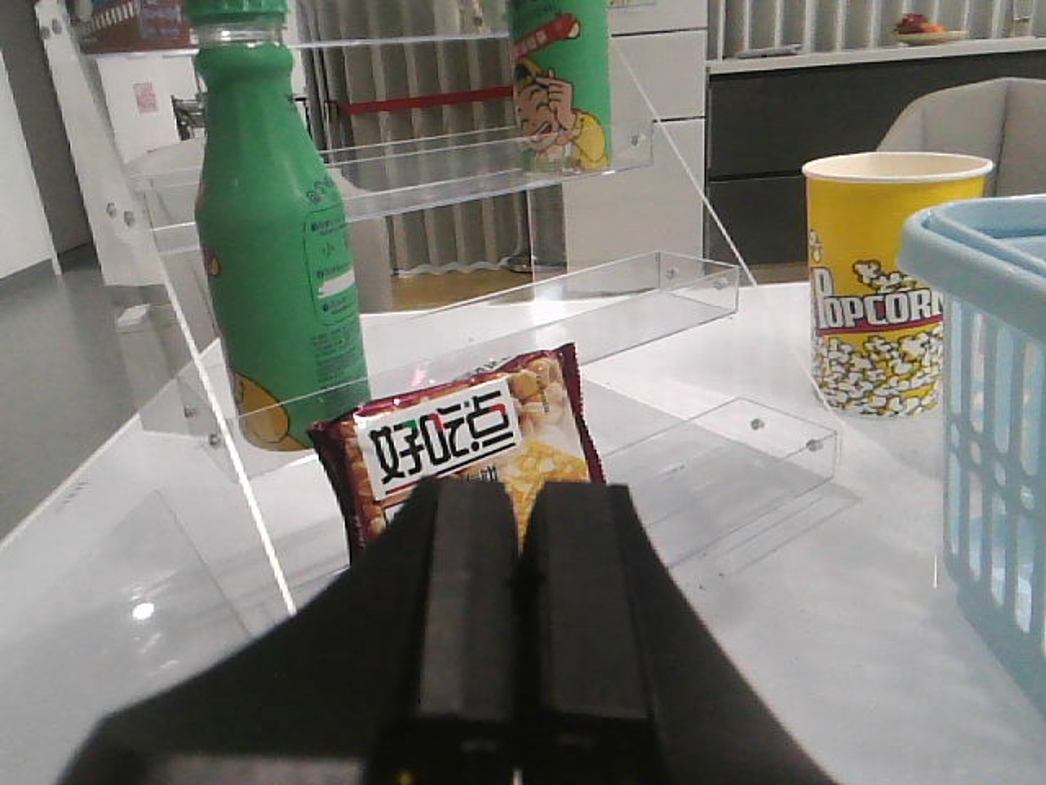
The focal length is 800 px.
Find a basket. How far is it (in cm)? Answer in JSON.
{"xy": [978, 249], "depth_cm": 30.7}
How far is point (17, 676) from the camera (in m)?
0.40
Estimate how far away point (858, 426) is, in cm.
57.8
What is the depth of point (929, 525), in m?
0.46
